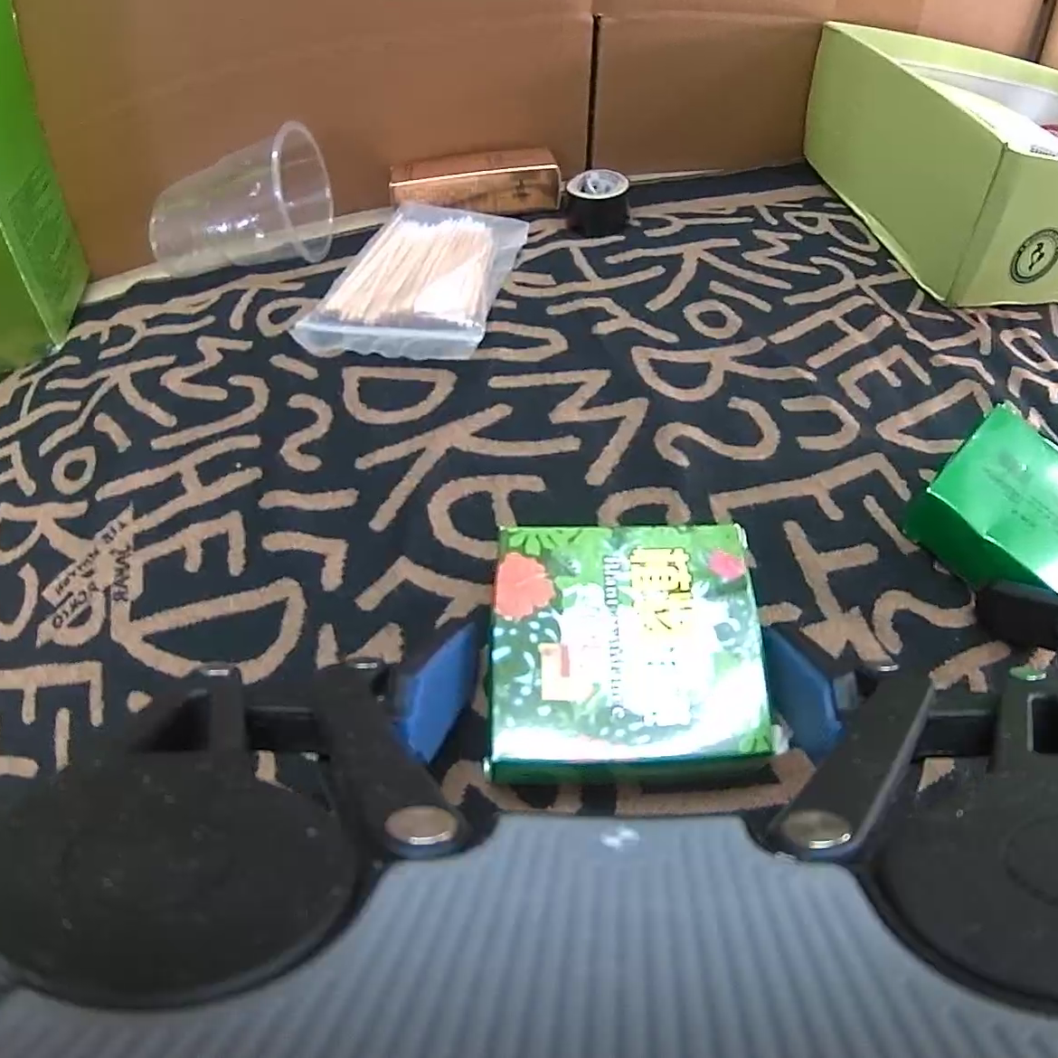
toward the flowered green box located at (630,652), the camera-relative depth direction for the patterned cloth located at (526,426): closer
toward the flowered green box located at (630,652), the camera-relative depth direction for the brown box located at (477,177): closer
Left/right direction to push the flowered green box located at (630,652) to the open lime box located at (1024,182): right.
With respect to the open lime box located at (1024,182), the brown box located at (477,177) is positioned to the left in the frame.
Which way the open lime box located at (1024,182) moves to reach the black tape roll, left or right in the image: left.
